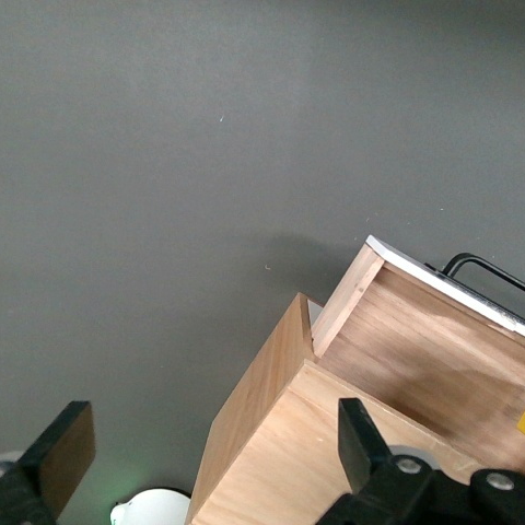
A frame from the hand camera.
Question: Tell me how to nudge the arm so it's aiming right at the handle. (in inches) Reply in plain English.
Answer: It needs 8.6 inches right and 1.9 inches up.

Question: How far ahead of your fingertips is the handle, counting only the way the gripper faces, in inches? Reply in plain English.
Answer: Estimated 9.7 inches.

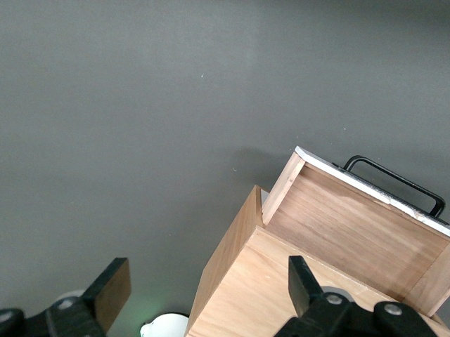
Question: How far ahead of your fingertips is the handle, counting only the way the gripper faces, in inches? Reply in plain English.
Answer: Estimated 10.2 inches.

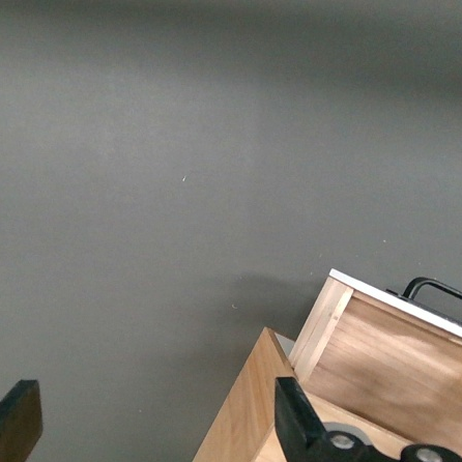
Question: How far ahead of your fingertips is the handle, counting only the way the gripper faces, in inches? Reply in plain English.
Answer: Estimated 10.8 inches.

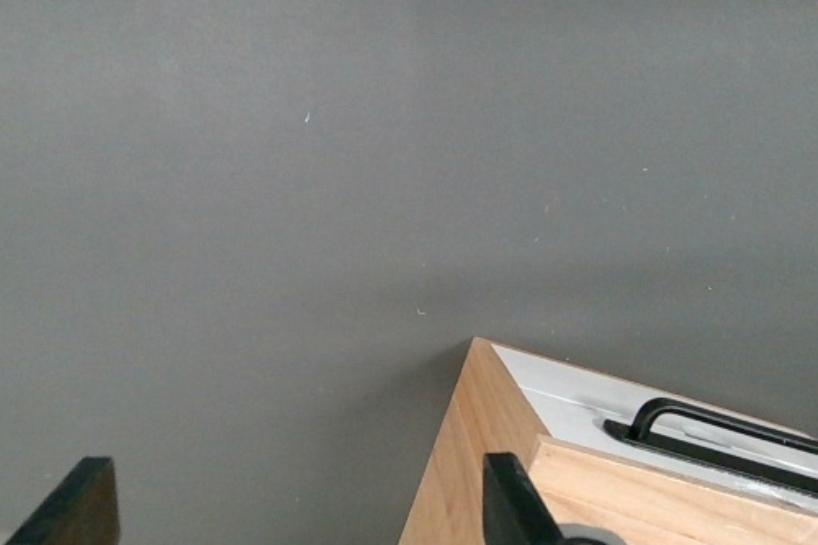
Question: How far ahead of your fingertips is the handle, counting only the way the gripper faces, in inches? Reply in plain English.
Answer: Estimated 10.5 inches.

